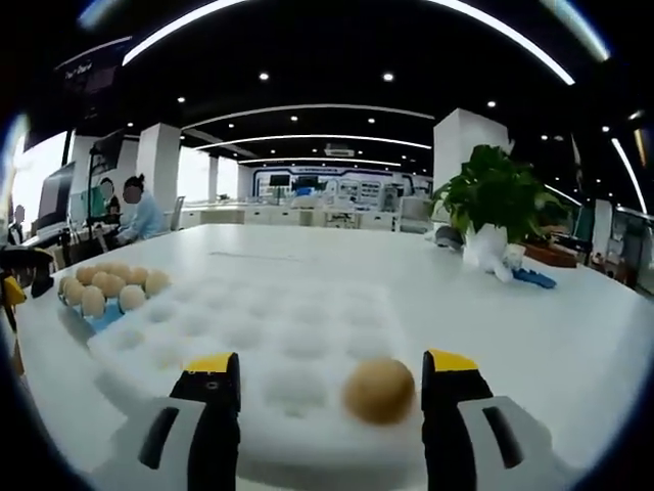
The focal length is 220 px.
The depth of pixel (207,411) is 5 cm.
